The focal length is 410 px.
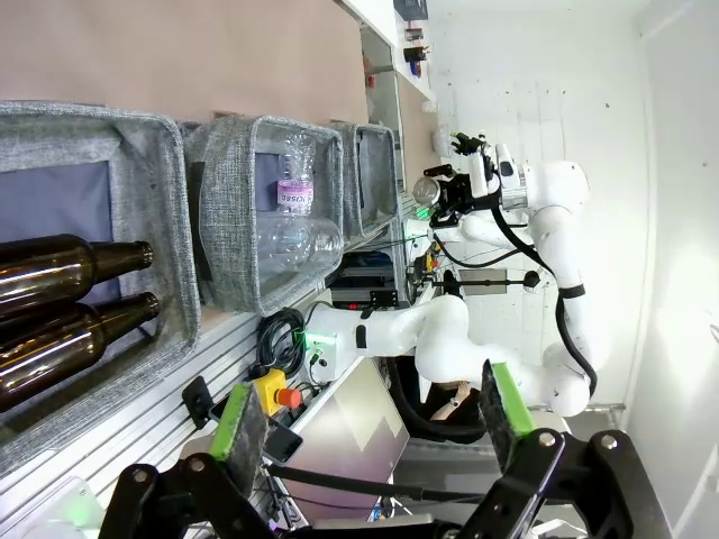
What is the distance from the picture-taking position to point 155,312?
14.04 inches

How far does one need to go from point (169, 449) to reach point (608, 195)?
3.47 meters

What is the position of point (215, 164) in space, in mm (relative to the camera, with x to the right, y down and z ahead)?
(-148, -114, 387)

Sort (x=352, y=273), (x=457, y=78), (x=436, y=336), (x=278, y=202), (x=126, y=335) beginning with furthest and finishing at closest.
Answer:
1. (x=457, y=78)
2. (x=352, y=273)
3. (x=436, y=336)
4. (x=278, y=202)
5. (x=126, y=335)

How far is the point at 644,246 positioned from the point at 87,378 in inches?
149.19

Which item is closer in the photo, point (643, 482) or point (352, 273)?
point (643, 482)

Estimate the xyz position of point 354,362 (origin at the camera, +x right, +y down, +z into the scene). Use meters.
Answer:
(-0.016, 0.230, 1.067)

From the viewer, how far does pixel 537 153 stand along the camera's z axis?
9.888ft

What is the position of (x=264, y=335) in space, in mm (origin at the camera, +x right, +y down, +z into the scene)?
(-199, 123, 823)

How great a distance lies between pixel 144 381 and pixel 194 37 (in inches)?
16.11

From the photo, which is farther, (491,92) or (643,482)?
(491,92)

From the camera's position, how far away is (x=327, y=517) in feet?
2.78

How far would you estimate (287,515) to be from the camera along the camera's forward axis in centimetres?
72.2

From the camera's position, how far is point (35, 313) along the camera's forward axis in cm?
23.7

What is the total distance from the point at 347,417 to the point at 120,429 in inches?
26.29

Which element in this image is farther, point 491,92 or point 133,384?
point 491,92

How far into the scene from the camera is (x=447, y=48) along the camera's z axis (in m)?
3.00

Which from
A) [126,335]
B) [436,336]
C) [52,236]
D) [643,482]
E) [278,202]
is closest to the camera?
[643,482]

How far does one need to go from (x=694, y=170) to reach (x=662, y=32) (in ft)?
3.51

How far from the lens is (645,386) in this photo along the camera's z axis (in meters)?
3.14

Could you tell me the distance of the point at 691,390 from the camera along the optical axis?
7.431 ft

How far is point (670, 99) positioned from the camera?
2.19 m

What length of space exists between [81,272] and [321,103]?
637 millimetres
